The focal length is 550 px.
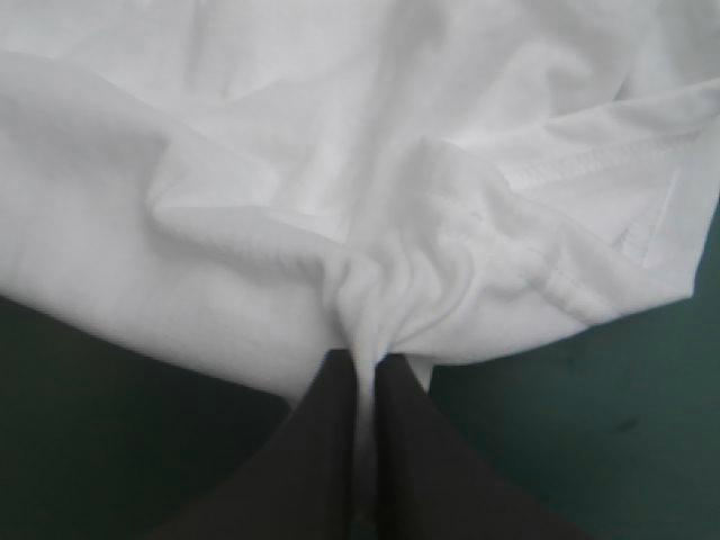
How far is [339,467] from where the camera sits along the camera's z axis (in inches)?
2.97

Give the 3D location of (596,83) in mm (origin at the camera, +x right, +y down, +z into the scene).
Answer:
(70, -47, 164)

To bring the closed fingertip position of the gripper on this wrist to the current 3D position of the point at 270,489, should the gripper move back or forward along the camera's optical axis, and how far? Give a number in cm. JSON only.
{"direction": "back", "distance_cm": 5.3}

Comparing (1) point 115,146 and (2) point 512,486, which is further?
(1) point 115,146

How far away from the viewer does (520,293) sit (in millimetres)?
146

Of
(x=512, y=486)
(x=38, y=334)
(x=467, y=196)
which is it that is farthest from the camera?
(x=38, y=334)

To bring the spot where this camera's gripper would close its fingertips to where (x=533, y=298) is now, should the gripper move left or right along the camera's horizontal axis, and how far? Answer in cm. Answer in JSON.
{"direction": "right", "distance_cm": 4.5}

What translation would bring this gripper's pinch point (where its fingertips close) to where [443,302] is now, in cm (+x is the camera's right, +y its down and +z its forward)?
(2.0, -1.8, 1.4)

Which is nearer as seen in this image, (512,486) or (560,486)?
(512,486)

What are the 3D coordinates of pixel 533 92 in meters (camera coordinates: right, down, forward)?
(0.051, -0.044, 0.164)

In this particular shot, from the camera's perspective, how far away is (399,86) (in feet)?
0.546

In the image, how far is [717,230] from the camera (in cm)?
16.5

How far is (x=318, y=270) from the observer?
5.50 inches

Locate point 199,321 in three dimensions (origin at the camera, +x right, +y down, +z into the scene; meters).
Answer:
(-0.041, 0.020, 0.142)

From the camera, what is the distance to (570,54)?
0.541 ft

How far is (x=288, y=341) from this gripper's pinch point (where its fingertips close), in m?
0.025

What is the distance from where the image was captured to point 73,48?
176 millimetres

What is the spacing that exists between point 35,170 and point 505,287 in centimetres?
13.4

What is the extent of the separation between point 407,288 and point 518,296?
32 mm

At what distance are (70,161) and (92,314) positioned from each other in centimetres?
4.4

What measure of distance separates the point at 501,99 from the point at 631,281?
0.204ft

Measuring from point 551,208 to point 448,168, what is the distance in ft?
0.097

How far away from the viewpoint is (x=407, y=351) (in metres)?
0.133

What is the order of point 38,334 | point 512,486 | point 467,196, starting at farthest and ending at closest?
point 38,334, point 467,196, point 512,486

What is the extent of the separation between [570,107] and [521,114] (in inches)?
0.59

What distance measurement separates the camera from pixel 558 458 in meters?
0.156

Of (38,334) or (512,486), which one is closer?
(512,486)
